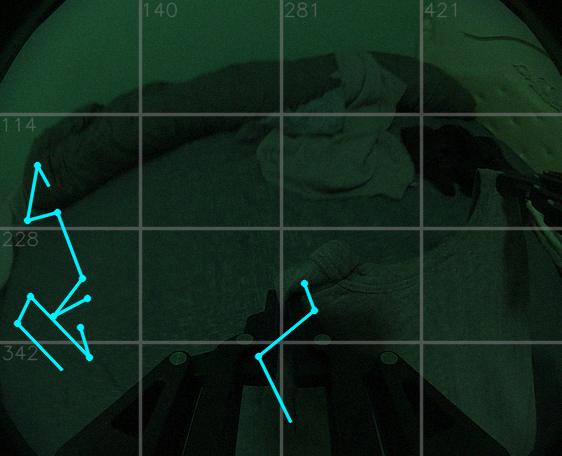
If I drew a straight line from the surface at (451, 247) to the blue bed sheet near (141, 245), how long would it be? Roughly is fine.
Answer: 423 mm.
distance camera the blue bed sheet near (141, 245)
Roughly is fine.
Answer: 314 mm.
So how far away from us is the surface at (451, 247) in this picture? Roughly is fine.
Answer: 145 mm.
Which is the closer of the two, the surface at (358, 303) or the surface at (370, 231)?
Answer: The surface at (358, 303).
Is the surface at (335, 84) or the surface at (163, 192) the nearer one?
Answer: The surface at (163, 192).
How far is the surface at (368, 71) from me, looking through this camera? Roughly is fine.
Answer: 444 mm.
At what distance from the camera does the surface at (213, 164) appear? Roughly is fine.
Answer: 429 mm.
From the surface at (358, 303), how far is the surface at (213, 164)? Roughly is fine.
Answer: 417 mm.
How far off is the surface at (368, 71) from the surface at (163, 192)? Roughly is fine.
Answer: 626 mm.
